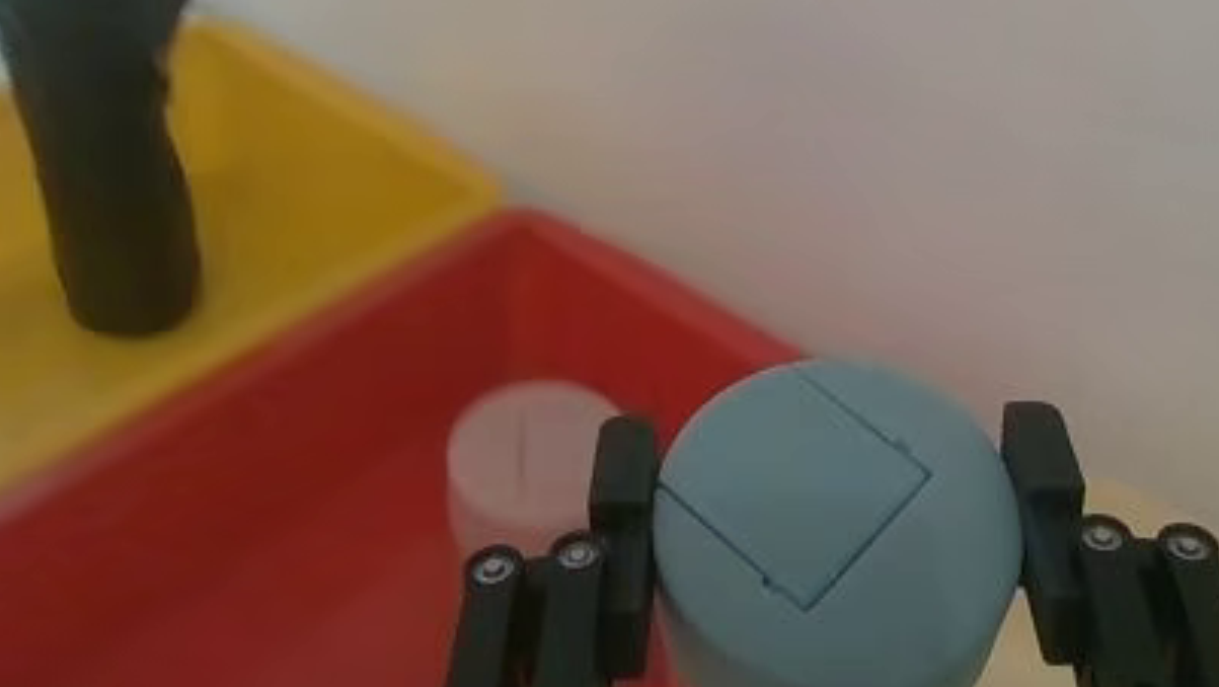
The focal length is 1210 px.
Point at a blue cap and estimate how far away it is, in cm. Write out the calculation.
Location: (813, 518)
Edges: (654, 538), (1018, 523)
Size in the image = sqrt((1018 - 654)**2 + (538 - 523)**2) = 364 px
True size ~ 4.6 cm
Depth = focal length * true size / size in the image = 1210 * 4.6 / 364 = 15.3 cm
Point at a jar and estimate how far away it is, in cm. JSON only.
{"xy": [530, 475], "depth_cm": 30.7}
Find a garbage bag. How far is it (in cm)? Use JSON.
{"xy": [86, 101], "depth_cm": 37.2}
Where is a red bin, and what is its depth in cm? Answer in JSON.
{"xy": [196, 585], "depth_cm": 35.1}
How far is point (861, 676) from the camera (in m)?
0.141
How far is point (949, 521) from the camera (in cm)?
15.2
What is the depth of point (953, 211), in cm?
41.9
